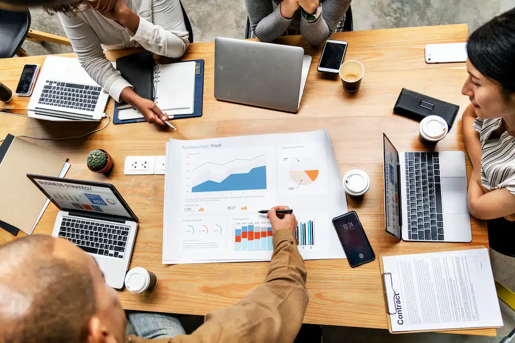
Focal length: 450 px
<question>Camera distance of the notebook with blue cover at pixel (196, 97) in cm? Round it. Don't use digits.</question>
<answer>One hundred fifty-four centimetres</answer>
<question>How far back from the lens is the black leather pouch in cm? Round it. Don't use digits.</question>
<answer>One hundred thirty-eight centimetres</answer>
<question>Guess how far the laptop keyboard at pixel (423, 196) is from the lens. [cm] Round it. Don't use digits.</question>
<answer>One hundred thirty-one centimetres</answer>
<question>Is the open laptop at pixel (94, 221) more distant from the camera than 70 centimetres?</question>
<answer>Yes</answer>
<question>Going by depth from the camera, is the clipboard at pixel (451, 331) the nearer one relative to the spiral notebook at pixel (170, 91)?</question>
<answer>Yes</answer>
